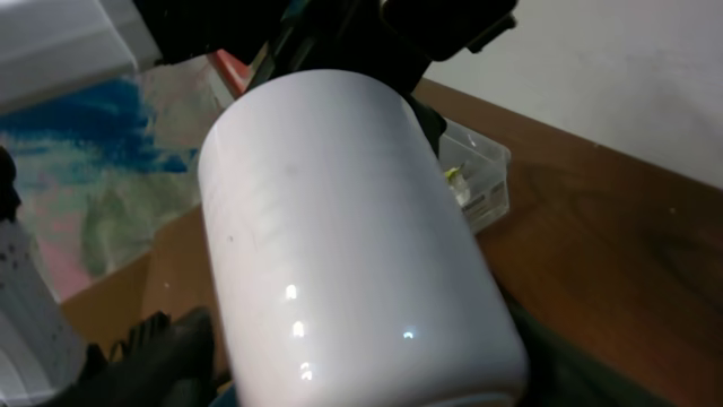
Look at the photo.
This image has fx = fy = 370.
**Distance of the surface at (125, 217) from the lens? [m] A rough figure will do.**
about 0.90 metres

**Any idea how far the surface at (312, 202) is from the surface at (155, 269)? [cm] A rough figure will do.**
about 84 centimetres

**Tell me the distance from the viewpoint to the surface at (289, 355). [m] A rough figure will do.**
about 0.06 metres

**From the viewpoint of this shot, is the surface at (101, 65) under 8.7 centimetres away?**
no

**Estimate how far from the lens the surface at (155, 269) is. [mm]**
about 789 millimetres

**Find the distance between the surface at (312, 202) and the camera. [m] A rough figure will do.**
about 0.08 metres

